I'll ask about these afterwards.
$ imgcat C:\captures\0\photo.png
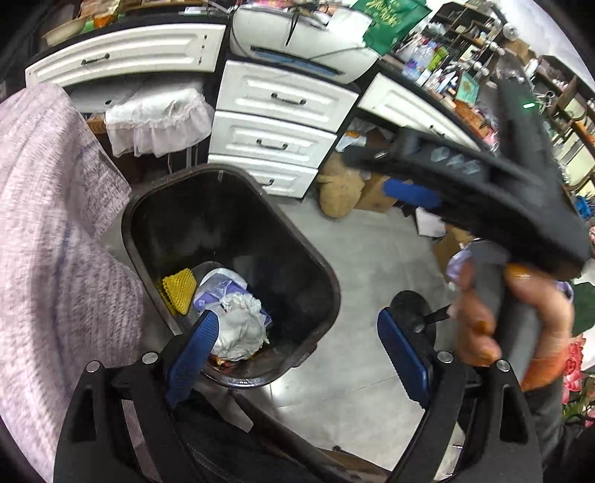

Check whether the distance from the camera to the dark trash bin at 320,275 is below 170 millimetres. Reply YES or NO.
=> NO
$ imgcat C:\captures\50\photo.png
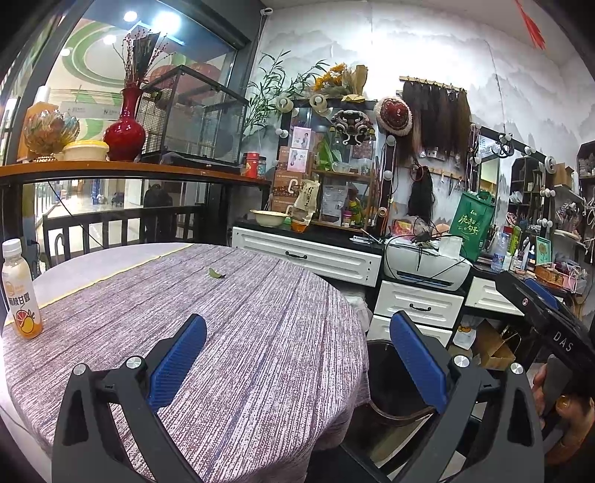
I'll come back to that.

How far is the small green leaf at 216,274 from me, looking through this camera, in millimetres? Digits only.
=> 531
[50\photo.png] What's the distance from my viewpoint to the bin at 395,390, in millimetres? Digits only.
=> 550
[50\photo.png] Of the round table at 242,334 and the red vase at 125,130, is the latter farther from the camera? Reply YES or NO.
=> YES
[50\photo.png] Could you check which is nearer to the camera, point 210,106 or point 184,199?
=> point 210,106
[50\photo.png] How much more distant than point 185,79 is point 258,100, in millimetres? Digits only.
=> 617
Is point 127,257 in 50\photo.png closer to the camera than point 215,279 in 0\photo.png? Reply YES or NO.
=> NO
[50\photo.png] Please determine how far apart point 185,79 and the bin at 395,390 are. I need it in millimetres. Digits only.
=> 1528
